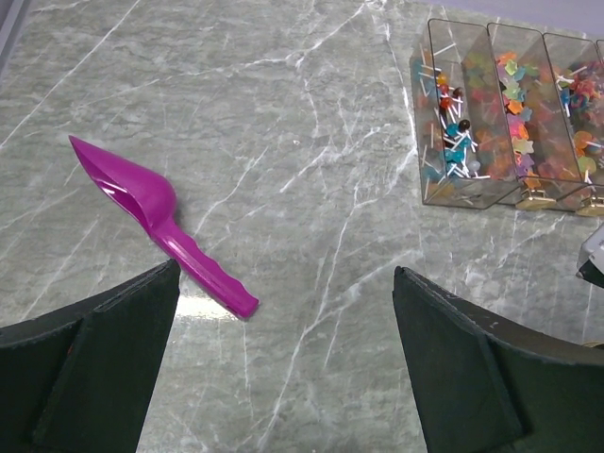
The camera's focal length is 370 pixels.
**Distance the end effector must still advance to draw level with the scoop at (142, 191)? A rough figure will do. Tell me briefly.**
The scoop at (142, 191): 15 centimeters.

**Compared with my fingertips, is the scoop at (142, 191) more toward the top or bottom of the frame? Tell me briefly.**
The scoop at (142, 191) is nearer the top of the frame than the fingertips.

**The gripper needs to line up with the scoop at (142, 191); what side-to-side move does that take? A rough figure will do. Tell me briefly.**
13 centimeters left, more or less.

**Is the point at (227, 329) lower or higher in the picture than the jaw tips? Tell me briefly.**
In the picture, the point at (227, 329) appears lower than the jaw tips.

